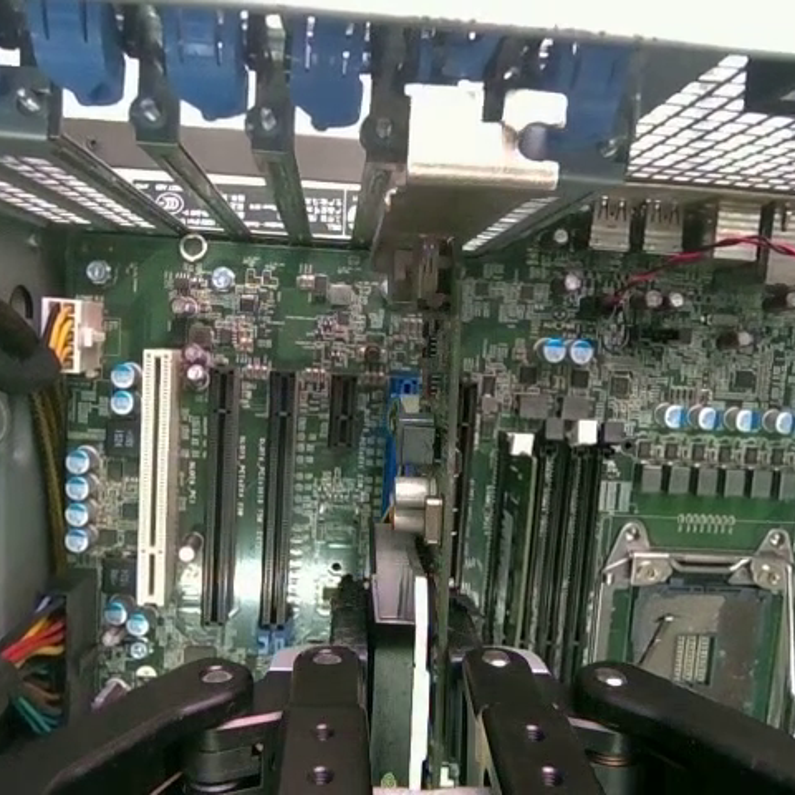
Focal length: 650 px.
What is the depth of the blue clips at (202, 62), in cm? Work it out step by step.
Real size ≈ 1.1 cm
Endpoints: (169, 65), (242, 59)
Apparent size = √((242 - 169)² + (65 - 59)²) = 73 px
Depth = focal length × real size / apparent size = 650 × 1.1 / 73 = 9.8 cm
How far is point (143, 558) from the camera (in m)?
0.216
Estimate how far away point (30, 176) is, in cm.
14.1
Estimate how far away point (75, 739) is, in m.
0.082
